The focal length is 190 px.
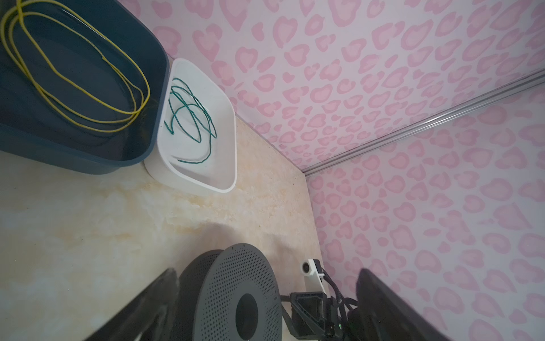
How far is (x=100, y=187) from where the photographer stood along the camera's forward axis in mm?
247

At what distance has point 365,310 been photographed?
87mm

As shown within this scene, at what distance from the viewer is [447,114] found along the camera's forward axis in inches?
29.60

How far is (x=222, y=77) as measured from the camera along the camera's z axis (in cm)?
52.9

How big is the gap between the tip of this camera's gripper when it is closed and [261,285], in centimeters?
28.5

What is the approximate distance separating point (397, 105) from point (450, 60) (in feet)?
0.563

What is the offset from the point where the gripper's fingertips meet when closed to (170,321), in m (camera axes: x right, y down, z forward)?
(-0.043, 0.014, -0.007)

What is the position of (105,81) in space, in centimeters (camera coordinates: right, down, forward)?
(-24.6, -12.9, 29.5)

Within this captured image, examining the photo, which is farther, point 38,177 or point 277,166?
point 277,166

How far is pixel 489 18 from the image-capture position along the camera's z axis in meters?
0.495

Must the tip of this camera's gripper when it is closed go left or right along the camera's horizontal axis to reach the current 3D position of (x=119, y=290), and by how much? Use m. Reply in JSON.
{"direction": "left", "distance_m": 0.174}

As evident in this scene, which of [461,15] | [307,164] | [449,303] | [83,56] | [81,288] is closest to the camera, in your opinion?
[81,288]

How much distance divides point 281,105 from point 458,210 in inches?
28.13

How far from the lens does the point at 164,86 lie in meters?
0.306

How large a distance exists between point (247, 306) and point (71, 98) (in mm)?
385

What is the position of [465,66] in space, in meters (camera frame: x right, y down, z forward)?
(0.632, -0.307, 0.603)

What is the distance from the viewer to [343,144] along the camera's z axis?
87.7cm

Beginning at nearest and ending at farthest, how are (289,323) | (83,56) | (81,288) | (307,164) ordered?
(81,288)
(83,56)
(289,323)
(307,164)

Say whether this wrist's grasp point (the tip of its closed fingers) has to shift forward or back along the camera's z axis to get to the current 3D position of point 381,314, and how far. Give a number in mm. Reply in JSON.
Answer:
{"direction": "back", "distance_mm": 21}

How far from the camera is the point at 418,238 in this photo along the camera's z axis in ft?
2.324

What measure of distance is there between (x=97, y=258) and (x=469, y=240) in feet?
3.210

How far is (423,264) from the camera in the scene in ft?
2.232

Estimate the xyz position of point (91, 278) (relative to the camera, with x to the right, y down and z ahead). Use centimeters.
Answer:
(-19.4, 11.2, 21.3)

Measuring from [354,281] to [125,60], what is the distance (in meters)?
0.963

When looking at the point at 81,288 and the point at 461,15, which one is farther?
the point at 461,15

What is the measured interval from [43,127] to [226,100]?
12.20 inches

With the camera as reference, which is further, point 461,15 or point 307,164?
point 307,164
